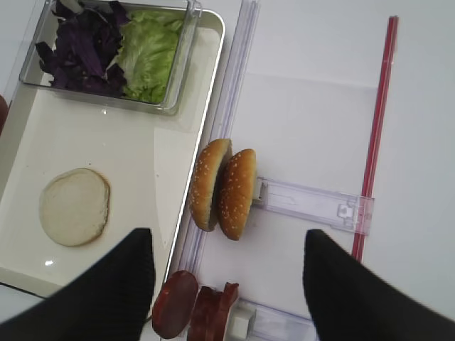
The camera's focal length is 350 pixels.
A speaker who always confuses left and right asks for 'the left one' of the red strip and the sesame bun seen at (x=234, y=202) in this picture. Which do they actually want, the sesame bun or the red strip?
the red strip

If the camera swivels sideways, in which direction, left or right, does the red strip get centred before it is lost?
right

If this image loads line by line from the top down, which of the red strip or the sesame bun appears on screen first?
the red strip

